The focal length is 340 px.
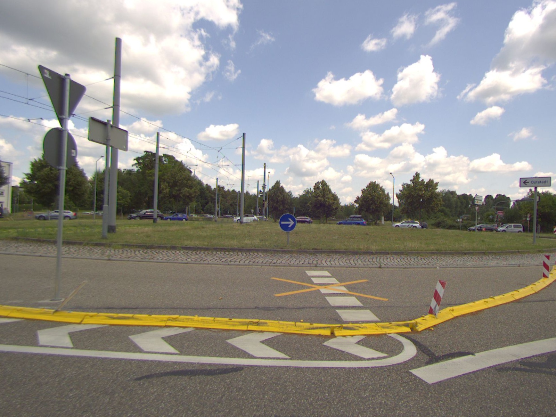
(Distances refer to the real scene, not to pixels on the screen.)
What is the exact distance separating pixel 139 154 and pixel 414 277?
71.6 metres

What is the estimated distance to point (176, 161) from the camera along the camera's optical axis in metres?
68.3

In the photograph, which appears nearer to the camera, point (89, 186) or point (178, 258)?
point (178, 258)

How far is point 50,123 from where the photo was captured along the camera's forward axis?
513cm

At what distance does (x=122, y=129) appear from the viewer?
13397 millimetres

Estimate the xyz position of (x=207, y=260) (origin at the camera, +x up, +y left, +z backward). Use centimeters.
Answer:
(-122, 171, -846)

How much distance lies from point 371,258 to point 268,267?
2.98 meters

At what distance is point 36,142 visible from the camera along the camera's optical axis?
4980 millimetres

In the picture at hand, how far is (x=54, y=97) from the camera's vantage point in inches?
203

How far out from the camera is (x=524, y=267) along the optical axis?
8.72 metres

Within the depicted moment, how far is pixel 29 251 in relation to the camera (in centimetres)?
919

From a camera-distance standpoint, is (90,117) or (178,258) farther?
(90,117)

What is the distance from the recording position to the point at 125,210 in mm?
79391

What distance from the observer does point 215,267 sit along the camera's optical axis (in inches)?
303

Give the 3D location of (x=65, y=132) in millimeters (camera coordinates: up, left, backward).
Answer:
(1098, 3207, -5362)

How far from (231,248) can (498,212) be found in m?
74.6

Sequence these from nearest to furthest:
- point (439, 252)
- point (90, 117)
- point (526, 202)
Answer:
point (439, 252) → point (90, 117) → point (526, 202)

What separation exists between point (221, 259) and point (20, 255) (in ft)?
16.2

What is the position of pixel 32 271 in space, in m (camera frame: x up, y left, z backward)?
(-1.16, 4.70, -6.82)

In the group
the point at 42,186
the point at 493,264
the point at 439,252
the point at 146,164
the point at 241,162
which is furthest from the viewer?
the point at 146,164

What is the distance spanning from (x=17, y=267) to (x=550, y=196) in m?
78.9

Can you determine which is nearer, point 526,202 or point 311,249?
point 311,249

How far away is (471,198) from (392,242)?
129 ft
